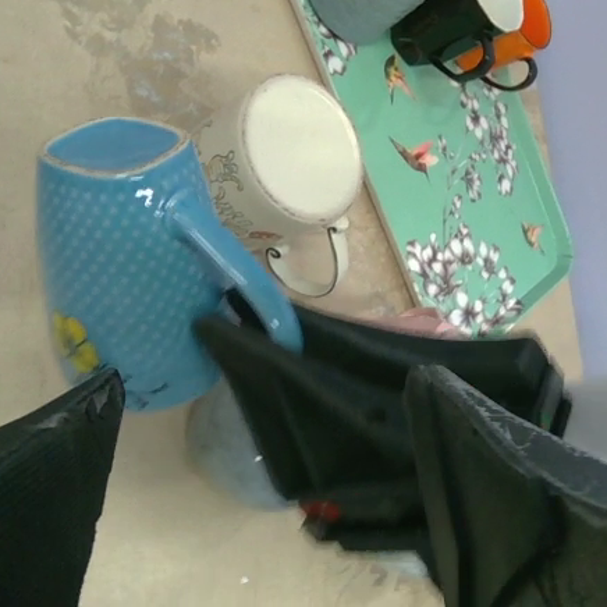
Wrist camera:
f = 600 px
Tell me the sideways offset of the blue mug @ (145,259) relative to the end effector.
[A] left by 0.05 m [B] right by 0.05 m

[A]

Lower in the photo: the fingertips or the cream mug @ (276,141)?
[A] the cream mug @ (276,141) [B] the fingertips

[B]

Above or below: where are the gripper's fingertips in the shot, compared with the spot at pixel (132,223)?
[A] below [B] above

[A]

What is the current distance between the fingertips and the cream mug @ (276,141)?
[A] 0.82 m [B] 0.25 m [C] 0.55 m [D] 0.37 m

[B]

